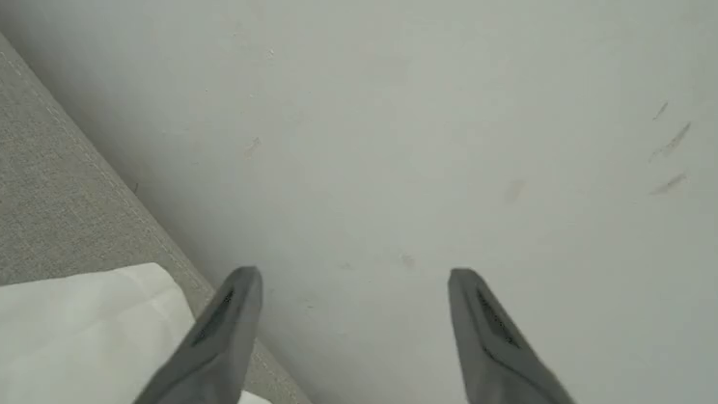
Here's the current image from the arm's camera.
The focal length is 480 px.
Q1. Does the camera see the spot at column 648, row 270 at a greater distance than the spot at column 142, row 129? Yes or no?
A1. No

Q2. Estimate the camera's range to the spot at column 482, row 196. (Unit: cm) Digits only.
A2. 24

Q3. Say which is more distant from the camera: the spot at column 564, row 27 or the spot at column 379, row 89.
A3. spot at column 379, row 89

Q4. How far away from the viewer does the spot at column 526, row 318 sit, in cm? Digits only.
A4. 26

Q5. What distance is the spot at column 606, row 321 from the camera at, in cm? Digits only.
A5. 23

